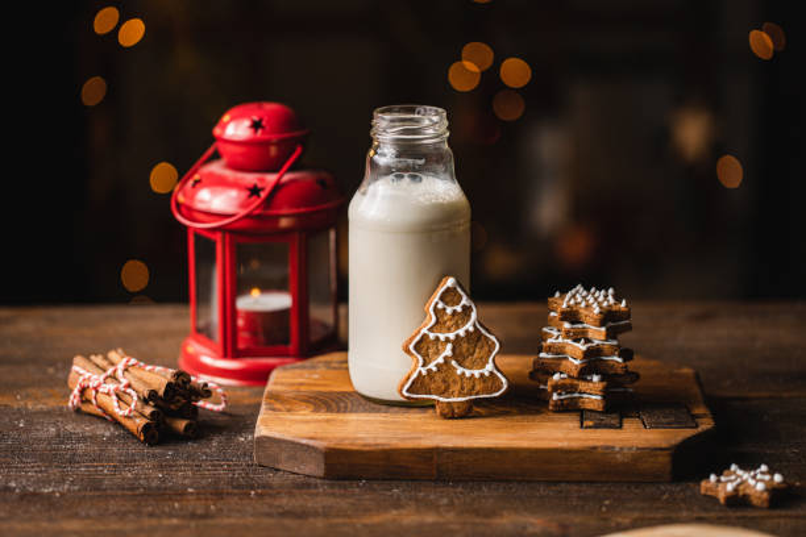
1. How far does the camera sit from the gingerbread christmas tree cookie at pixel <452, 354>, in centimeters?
93.4cm
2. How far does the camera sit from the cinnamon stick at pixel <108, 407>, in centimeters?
97.1cm
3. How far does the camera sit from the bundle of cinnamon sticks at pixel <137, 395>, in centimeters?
95.8cm
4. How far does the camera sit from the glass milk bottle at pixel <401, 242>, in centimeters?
93.4cm
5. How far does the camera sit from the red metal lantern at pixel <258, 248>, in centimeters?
106.7cm
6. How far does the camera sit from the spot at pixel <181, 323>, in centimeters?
120.4cm
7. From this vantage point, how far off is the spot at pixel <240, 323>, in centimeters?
106.7cm
